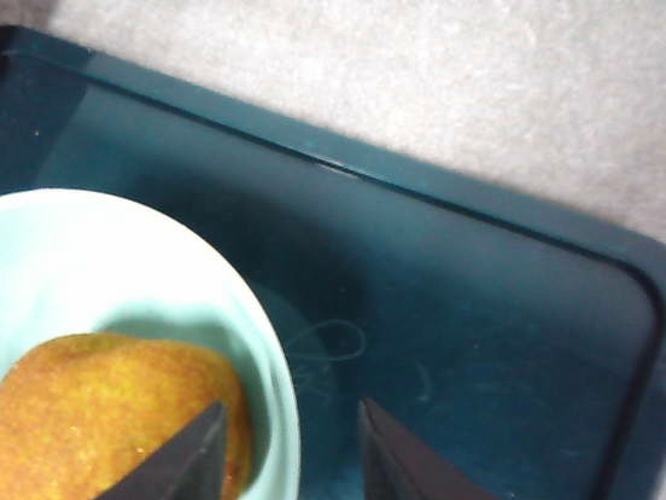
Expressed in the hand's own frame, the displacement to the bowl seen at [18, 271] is 8.0 centimetres left, 1.9 centimetres up and 4.7 centimetres forward.
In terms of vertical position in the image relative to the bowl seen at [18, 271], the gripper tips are further down.
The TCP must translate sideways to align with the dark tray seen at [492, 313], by 6.1 centimetres right.
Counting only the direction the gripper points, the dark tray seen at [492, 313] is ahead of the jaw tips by 4.8 centimetres.
